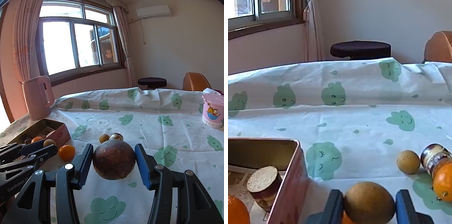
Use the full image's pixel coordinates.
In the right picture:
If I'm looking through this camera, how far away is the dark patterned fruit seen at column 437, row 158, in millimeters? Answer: 221mm.
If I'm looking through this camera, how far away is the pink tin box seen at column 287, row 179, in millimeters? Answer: 170mm.
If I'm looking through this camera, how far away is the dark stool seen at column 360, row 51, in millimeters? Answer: 1929mm.
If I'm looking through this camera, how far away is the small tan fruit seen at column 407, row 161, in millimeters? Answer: 236mm.
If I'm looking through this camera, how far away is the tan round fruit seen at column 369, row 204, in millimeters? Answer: 111mm.
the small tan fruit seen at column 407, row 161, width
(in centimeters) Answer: 2.7cm.
